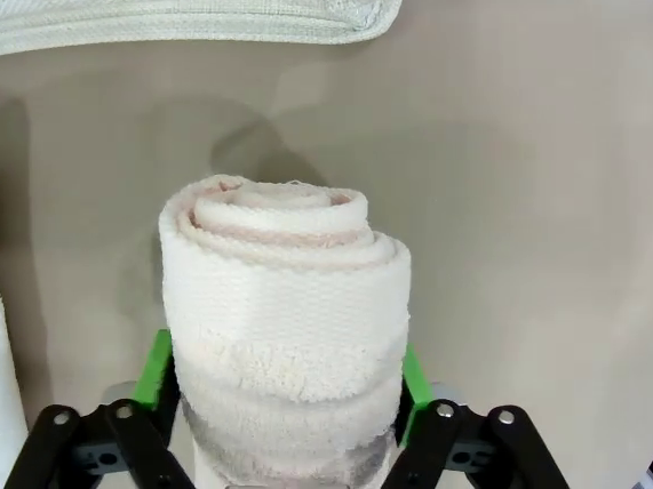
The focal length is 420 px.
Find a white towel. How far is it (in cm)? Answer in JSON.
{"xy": [285, 294], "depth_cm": 8.3}
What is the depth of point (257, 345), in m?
0.086
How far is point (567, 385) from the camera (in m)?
0.185
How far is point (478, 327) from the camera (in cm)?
17.1
